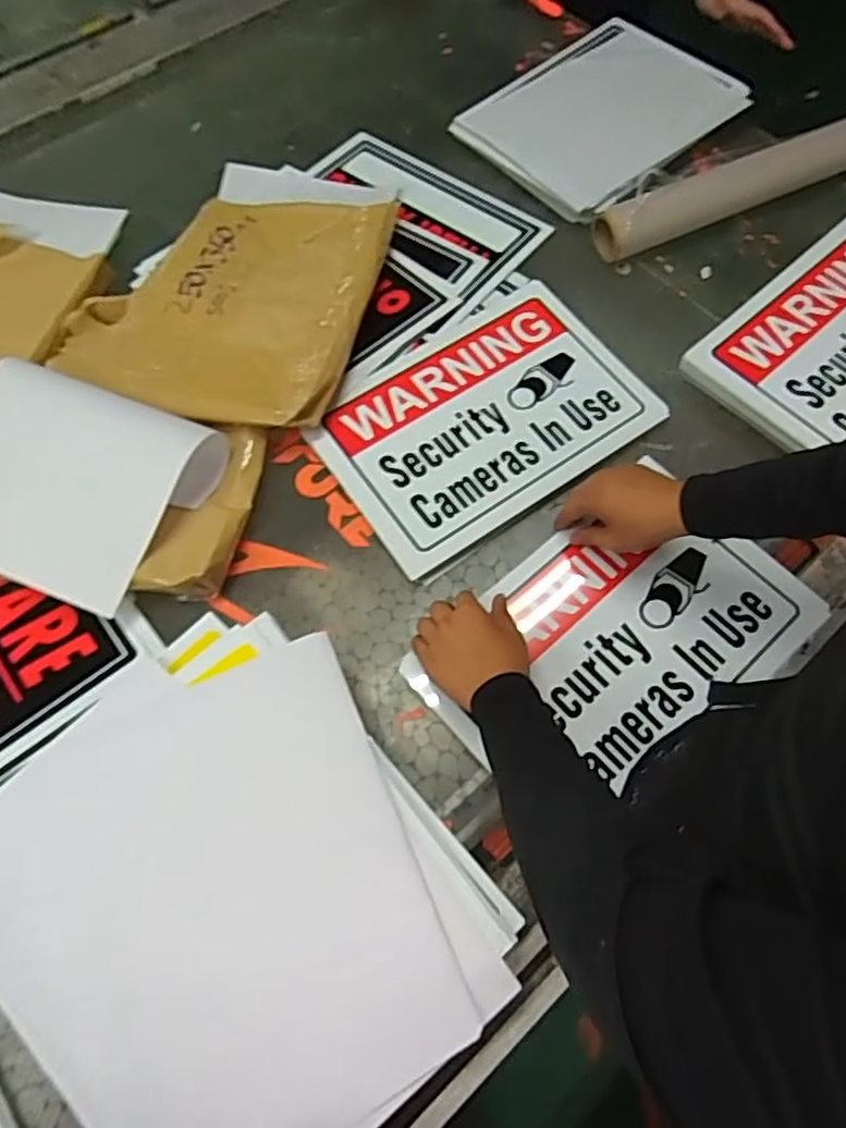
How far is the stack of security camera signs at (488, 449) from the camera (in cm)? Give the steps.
Edge pixels: (356, 507), (605, 345)
Real span ≈ 34.2 cm
Span in the image = sqrt((605 - 356)^2 + (507 - 345)^2) = 297 px
Focal length ≈ 700 px
Depth = focal length * real span / span in the image = 700 * 34.2 / 297 = 80.6 cm
